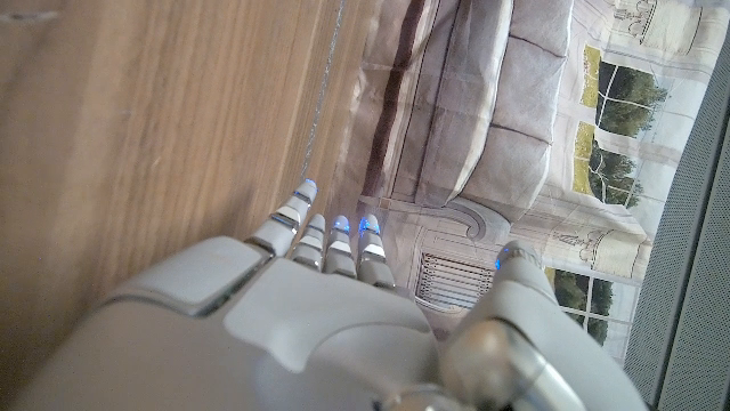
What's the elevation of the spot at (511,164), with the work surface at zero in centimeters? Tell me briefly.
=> Measured up from the work surface, the spot at (511,164) is at 36.9 centimeters.
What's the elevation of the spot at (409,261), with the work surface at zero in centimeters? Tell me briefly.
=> Measured up from the work surface, the spot at (409,261) is at 22.4 centimeters.
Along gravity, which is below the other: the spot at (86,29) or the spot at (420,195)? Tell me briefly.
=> Of the spot at (86,29) and the spot at (420,195), the spot at (86,29) is lower.
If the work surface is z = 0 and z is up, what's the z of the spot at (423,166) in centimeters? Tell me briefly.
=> Measured up from the work surface, the spot at (423,166) is at 19.0 centimeters.
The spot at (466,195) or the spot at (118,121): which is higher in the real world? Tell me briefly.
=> Of the spot at (466,195) and the spot at (118,121), the spot at (466,195) is higher.
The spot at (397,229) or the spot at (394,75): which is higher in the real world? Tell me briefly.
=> Of the spot at (397,229) and the spot at (394,75), the spot at (397,229) is higher.
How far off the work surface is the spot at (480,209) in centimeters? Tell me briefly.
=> Relative to the work surface, the height of the spot at (480,209) is 34.7 centimeters.
